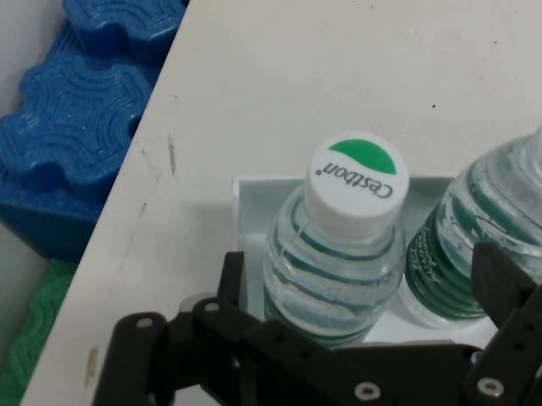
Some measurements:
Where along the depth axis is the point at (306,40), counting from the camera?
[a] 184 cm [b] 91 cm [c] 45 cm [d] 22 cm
[c]
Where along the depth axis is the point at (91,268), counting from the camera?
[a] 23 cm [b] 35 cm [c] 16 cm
[b]
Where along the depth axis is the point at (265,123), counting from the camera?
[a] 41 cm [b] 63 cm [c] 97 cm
[a]
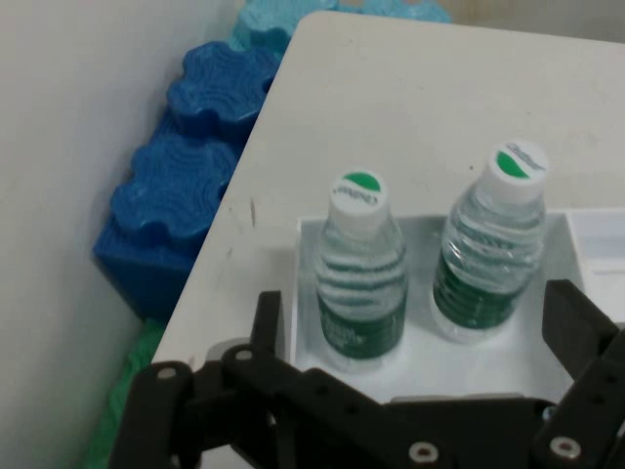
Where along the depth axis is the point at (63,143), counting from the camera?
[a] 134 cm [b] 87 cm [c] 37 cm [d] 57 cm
[d]
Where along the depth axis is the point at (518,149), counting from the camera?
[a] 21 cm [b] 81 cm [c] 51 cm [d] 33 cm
[d]
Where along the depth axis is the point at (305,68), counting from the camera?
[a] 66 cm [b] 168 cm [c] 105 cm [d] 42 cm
[a]
